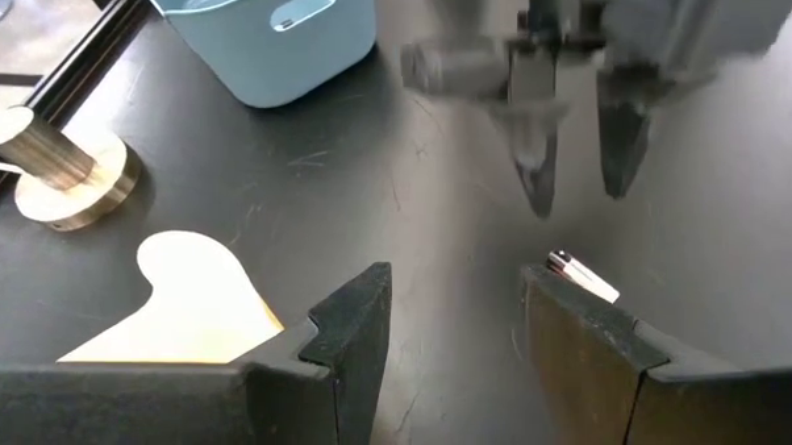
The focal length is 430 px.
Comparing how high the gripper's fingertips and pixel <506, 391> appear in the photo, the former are higher.
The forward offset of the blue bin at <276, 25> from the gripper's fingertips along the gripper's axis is 30.7 centimetres.
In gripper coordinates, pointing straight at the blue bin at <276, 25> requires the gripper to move up.
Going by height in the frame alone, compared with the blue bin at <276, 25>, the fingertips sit lower.
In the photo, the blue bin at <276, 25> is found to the left of the gripper.
